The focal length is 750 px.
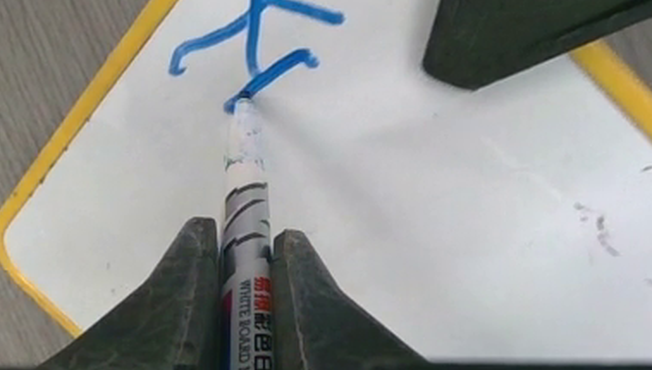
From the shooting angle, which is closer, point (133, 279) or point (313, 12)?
point (313, 12)

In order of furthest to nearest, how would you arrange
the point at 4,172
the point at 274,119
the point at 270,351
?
the point at 4,172
the point at 274,119
the point at 270,351

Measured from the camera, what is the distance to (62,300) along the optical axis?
0.891 feet

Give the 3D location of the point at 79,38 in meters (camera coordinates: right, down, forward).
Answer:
(-0.103, -0.061, 0.301)

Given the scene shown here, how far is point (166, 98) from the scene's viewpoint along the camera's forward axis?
20.3 centimetres

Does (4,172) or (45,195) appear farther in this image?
(4,172)

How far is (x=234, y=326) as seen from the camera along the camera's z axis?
117mm

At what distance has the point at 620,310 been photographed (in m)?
0.186

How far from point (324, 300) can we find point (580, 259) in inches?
3.88

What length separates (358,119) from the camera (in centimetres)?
18.5

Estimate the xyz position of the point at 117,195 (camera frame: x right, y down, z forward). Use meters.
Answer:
(-0.066, 0.003, 0.230)

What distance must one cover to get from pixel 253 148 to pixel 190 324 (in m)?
0.074

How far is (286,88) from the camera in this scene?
0.615 feet

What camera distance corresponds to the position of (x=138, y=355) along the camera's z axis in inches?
3.29

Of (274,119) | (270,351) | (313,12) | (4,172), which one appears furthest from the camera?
(4,172)

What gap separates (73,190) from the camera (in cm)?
23.6

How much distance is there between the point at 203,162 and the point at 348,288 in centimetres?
5.5

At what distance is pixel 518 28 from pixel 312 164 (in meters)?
0.069

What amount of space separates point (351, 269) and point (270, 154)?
0.040m

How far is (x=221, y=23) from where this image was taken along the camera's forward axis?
0.603 ft

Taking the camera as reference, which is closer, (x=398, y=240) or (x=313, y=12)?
(x=313, y=12)

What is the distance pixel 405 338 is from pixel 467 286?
29 mm

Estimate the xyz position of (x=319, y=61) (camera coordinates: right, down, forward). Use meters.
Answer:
(-0.002, -0.030, 0.180)
